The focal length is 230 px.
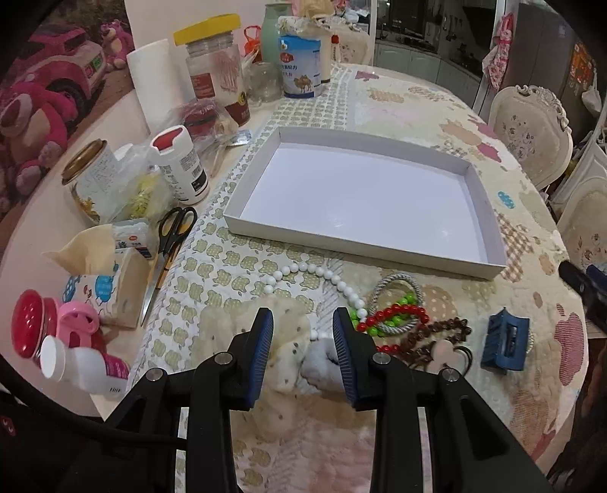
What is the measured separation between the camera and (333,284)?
0.233m

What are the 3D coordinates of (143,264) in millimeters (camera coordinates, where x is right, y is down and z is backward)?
(-199, 12, -242)

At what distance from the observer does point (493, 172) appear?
1.113ft

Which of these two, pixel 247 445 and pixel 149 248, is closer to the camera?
pixel 247 445

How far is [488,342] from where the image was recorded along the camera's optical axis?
0.594 ft

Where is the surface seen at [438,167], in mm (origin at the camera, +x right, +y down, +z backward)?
(229, -149, -328)

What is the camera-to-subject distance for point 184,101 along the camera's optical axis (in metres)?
0.333

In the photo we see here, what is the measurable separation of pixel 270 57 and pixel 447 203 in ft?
1.972

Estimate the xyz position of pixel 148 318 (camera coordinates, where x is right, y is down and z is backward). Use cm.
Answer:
(-17.7, 7.3, -21.7)

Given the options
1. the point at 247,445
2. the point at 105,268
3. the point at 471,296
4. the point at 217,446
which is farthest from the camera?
the point at 471,296

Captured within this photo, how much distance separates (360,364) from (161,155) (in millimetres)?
293

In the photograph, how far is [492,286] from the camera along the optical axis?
0.220 m

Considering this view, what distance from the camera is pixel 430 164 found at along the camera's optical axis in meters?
0.330

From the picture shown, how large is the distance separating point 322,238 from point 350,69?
31.98 inches

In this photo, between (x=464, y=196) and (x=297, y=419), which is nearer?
(x=297, y=419)

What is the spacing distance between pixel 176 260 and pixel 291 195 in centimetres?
16.7

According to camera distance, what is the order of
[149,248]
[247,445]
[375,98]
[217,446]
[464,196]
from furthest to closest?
[375,98] → [464,196] → [149,248] → [247,445] → [217,446]

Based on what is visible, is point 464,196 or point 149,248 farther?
point 464,196

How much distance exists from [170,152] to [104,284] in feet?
0.568

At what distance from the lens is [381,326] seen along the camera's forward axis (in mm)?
196

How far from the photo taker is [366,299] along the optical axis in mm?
225

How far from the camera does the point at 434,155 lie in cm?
31.7

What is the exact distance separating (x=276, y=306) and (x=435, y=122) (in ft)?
1.839
